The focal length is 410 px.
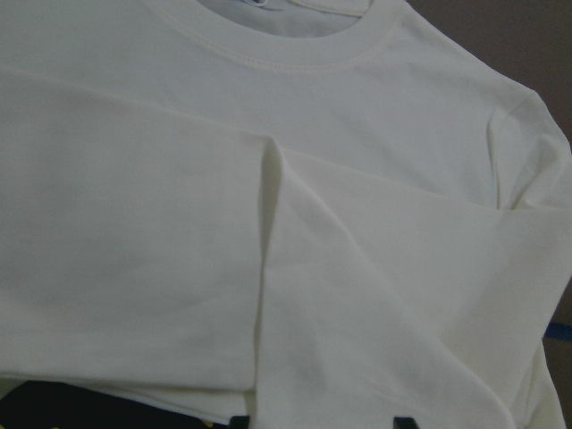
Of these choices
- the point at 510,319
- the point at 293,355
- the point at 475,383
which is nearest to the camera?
the point at 293,355

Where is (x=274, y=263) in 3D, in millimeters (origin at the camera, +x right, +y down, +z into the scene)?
(-6, 25, 209)

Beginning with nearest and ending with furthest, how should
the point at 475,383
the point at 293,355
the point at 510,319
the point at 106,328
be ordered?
1. the point at 106,328
2. the point at 293,355
3. the point at 475,383
4. the point at 510,319

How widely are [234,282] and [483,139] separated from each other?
0.201m

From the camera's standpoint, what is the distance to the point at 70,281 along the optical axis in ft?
0.586

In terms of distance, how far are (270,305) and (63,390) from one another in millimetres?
94

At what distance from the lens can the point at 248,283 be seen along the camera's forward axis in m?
0.202

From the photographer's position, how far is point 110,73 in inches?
8.53

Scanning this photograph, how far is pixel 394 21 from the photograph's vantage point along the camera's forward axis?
11.55 inches

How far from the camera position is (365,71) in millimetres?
271

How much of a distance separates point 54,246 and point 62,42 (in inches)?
4.30

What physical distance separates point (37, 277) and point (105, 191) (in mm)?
47

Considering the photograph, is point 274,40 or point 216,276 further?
point 274,40

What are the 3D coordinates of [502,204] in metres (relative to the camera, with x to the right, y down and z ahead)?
(0.143, -0.006, 0.273)

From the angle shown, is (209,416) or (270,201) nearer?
(209,416)

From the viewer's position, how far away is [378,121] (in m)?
0.262

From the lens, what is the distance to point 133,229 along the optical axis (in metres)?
0.194

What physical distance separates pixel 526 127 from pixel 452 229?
116 millimetres

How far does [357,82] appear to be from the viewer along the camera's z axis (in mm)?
267

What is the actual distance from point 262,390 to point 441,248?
0.132m

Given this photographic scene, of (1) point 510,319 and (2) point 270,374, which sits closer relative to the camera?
(2) point 270,374

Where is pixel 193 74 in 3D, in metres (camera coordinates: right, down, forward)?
(-0.052, -0.078, 0.232)

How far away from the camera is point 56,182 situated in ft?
0.626
